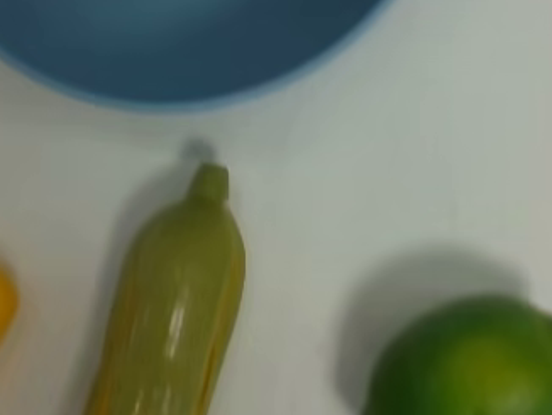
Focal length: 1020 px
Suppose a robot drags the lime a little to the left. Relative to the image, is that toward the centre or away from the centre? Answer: Toward the centre
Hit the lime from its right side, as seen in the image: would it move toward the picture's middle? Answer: Yes
